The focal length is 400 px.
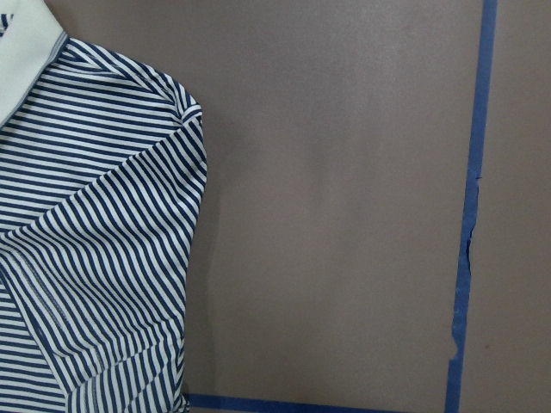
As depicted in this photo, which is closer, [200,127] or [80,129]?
[200,127]

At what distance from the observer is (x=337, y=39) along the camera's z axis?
0.28 meters

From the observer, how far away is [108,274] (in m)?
0.27

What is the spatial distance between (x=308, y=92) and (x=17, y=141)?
21.1cm

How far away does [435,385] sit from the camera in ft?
0.93

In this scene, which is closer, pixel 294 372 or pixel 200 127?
pixel 200 127

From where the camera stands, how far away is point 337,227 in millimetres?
284

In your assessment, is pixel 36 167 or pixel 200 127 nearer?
pixel 200 127

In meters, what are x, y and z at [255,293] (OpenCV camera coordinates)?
(-0.015, 0.064, 0.286)

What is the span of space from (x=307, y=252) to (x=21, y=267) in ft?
0.67

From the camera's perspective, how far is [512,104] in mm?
282

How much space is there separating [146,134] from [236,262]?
0.11 m

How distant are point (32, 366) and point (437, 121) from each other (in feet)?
1.09

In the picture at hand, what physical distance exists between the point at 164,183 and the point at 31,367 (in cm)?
16.0

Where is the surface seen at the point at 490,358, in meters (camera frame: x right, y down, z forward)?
(0.153, 0.109, 0.284)

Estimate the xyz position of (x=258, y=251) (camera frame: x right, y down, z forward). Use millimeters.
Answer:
(-13, 33, 286)

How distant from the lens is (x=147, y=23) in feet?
0.94

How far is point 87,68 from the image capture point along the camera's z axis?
0.929 feet

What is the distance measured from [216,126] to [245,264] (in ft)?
0.33

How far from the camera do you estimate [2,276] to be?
0.930 feet

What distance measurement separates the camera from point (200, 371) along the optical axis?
0.29 m
